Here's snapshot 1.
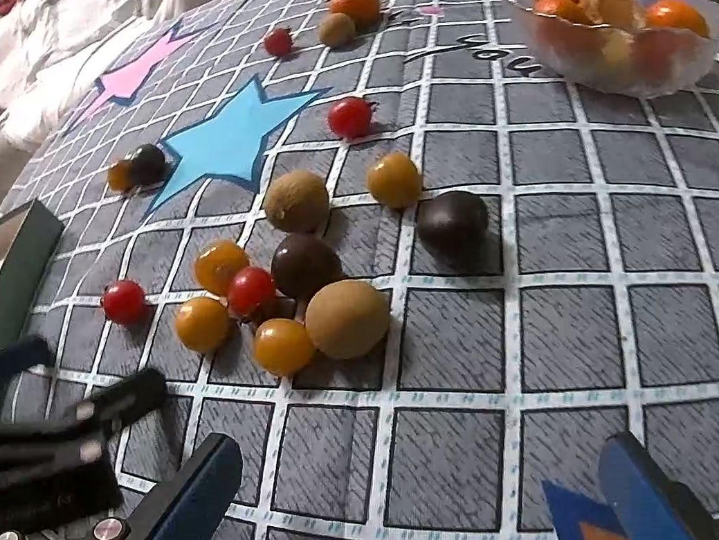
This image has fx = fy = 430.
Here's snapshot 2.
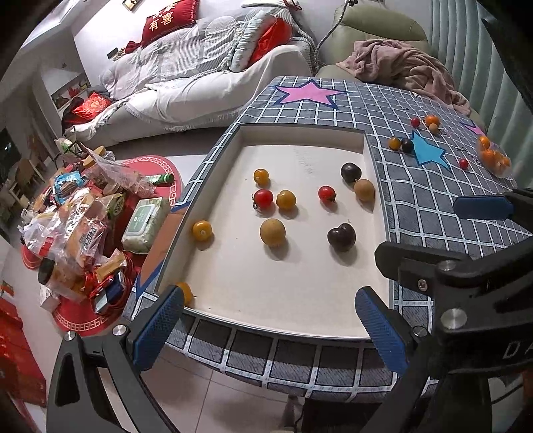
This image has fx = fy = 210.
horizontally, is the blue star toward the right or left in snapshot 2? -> right
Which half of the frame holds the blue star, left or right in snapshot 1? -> left
